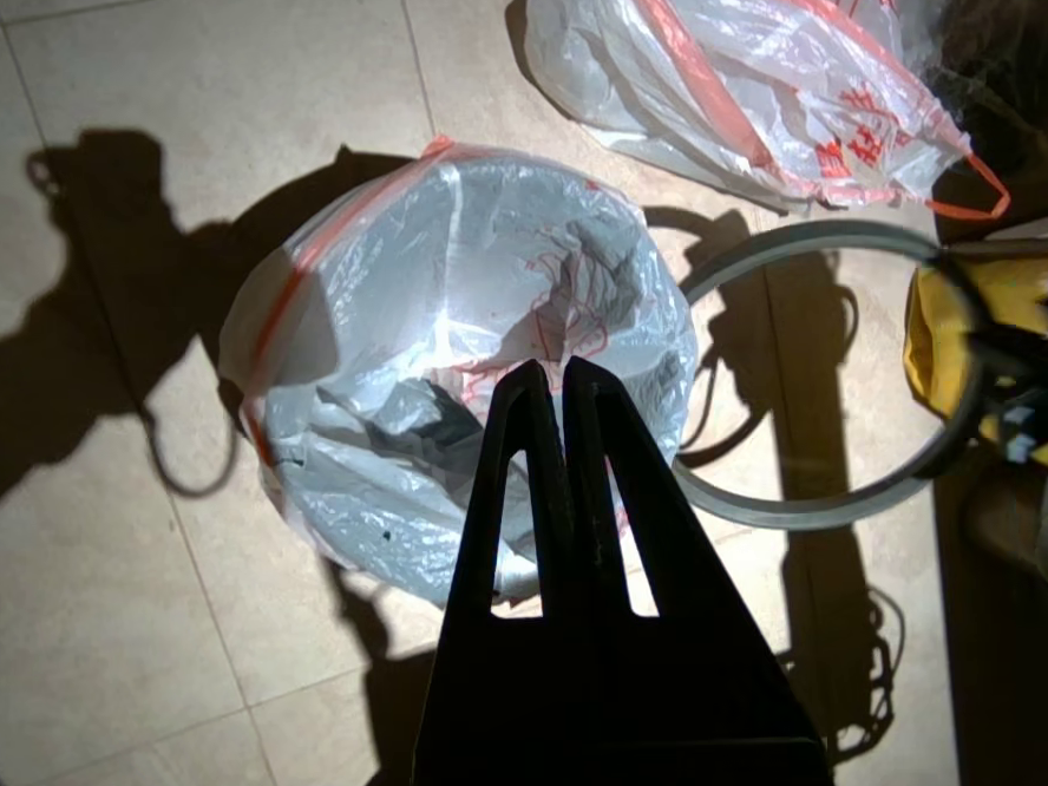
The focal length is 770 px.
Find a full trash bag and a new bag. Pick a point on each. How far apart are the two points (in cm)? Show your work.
Full trash bag: pixel (747, 92), depth ≈ 59.3 cm
New bag: pixel (440, 303), depth ≈ 52.5 cm
Gap across the image ≈ 29.4 cm
Depth gap = 59.3 - 52.5 = 6.8 cm
Straight-line distance = √(gap across the image² + depth gap²) = √(29.4² + 6.8²) = 30.2 cm
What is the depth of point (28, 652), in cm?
65.6
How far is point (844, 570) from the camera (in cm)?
87.0
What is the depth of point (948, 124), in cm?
57.2
